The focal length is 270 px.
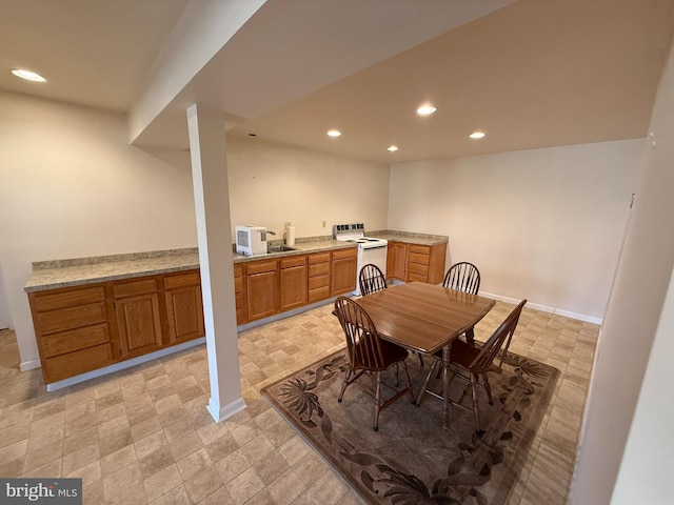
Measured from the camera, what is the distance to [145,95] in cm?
196

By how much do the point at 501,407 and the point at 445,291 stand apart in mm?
1001

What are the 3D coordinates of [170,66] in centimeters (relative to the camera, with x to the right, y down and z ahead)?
(-92, -102, 146)

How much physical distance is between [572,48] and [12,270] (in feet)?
14.0

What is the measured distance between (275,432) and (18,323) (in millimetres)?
2531

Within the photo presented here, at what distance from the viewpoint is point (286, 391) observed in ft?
7.09

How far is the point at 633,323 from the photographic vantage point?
67 cm

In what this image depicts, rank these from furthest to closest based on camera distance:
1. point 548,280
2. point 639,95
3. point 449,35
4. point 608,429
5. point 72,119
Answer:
point 548,280 > point 72,119 > point 639,95 > point 449,35 > point 608,429

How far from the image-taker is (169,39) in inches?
56.4

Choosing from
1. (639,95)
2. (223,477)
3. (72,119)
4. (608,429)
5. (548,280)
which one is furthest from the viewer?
(548,280)

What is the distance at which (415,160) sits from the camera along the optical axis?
4.86 meters

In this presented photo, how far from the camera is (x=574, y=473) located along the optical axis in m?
1.48

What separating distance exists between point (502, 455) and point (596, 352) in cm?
165

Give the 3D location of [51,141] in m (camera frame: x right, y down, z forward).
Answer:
(-2.49, -0.97, 2.31)

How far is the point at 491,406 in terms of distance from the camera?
203cm

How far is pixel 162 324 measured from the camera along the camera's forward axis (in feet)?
8.46

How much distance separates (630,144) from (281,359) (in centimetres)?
457

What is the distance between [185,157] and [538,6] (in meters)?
3.18

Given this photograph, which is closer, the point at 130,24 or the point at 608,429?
the point at 608,429

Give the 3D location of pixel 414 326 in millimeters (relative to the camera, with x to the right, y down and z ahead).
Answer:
(535, 513, 1838)

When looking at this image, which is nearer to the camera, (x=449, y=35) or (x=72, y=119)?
(x=449, y=35)

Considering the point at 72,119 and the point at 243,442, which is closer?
the point at 243,442

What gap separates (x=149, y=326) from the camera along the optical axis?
98.7 inches
